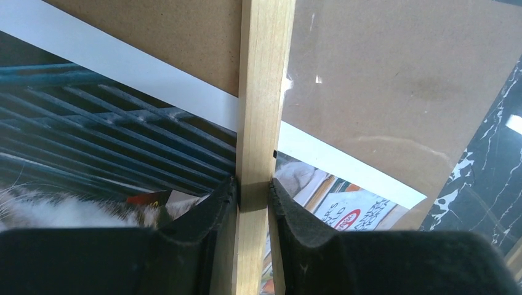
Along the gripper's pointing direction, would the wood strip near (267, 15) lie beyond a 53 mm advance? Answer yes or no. No.
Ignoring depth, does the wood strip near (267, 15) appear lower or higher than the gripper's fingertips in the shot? Higher.
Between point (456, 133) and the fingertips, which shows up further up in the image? Point (456, 133).
